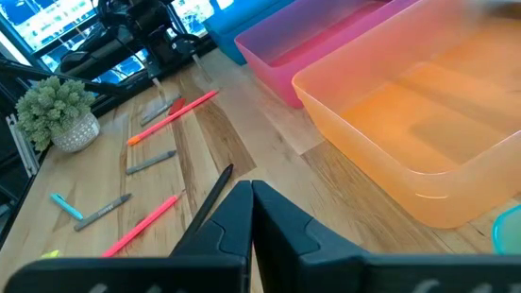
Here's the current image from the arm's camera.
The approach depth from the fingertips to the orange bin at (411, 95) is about 218 millimeters.
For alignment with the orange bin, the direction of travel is right.
